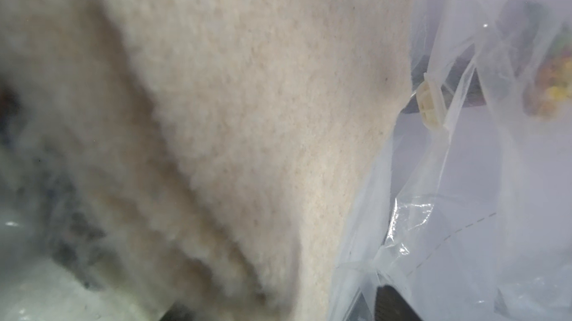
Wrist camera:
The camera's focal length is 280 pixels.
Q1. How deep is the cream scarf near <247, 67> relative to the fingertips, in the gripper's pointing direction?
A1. Something like 23 millimetres.

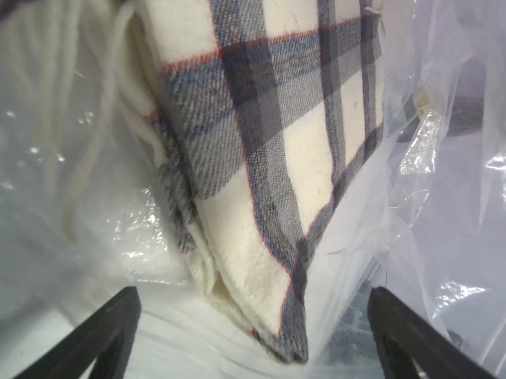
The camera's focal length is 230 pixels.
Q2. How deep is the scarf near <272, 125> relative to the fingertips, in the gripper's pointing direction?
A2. Something like 88 millimetres.

